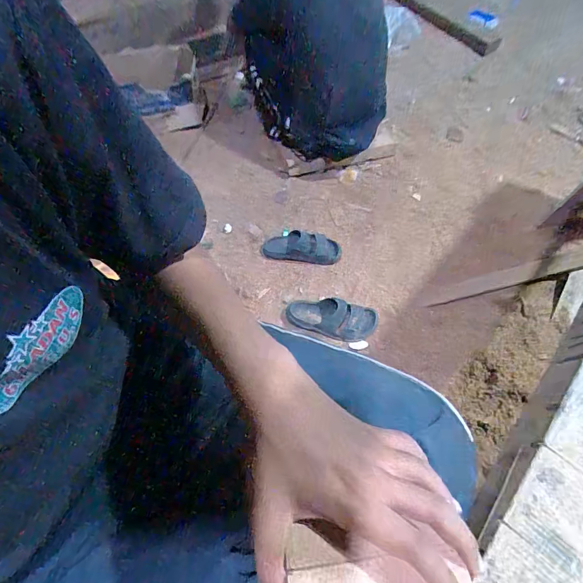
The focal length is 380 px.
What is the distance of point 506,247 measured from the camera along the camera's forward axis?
114.7 centimetres

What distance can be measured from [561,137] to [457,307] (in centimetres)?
110.4

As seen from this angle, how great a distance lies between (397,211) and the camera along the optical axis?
1.38 meters

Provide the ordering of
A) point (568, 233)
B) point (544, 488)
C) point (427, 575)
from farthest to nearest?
point (568, 233)
point (544, 488)
point (427, 575)

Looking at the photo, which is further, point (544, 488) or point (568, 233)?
point (568, 233)

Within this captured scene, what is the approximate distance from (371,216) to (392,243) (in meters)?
0.13

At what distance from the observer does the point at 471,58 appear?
149.4 centimetres

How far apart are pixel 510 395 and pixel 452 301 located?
1.090 ft

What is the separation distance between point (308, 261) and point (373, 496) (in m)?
1.09

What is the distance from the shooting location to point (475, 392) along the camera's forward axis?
36.49 inches

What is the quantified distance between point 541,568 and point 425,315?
0.88 metres

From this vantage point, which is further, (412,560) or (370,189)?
(370,189)

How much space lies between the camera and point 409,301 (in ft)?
3.93

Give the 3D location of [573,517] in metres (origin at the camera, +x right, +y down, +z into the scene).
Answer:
(0.240, 0.193, 0.325)

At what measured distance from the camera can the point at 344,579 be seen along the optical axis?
0.24m

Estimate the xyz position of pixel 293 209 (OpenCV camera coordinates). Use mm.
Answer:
(8, -314, 1469)

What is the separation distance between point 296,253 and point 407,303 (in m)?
0.40

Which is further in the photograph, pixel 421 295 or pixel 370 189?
pixel 370 189

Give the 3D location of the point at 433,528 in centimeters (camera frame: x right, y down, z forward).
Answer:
(9.2, 15.4, 24.8)

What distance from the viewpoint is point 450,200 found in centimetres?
141.4

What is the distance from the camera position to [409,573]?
0.787 feet

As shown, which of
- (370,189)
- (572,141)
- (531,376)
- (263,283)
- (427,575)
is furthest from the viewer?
(572,141)

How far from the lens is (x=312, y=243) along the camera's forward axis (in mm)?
1304
